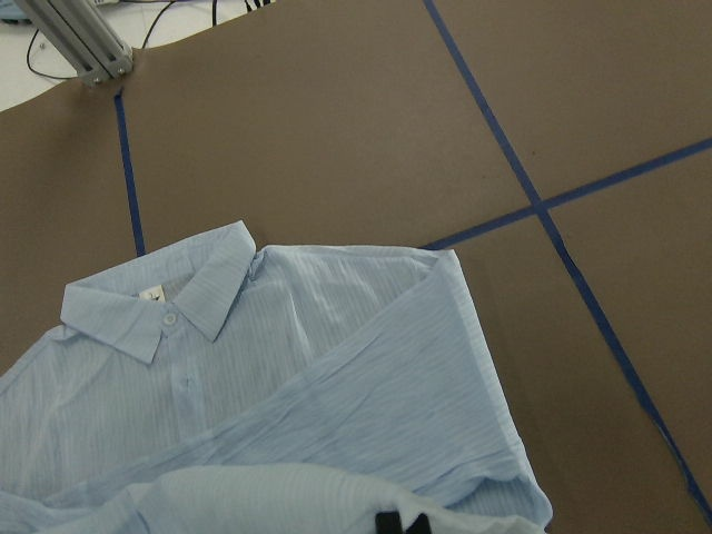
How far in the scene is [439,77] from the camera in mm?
570

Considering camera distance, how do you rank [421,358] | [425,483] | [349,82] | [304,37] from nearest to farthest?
[425,483]
[421,358]
[349,82]
[304,37]

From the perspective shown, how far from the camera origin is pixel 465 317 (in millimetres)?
453

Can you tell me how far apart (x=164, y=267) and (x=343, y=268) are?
192mm

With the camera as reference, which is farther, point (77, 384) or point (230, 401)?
point (77, 384)

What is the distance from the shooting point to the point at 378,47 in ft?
1.979

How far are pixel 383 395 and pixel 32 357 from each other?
1.181 ft

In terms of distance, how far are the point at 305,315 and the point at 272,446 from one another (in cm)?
12.0

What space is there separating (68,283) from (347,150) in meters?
0.333

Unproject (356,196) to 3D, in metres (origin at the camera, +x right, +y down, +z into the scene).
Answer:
(-0.001, -0.071, 0.530)

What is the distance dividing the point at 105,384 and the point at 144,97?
355mm

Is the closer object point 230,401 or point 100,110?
point 230,401

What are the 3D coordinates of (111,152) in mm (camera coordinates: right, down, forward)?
(-293, -134, 614)

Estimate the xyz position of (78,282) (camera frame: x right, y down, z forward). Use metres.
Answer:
(-0.297, 0.018, 0.547)

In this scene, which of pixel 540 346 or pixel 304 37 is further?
pixel 304 37

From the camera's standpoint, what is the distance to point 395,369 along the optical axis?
0.454 metres

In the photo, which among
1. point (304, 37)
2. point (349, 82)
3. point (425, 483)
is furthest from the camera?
point (304, 37)

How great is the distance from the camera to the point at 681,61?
523mm

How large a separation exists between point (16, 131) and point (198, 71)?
25.0cm

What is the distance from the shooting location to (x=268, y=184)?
0.556 meters

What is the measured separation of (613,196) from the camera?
1.574 ft

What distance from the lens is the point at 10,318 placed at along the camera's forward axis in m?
0.548

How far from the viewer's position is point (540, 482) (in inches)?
15.76
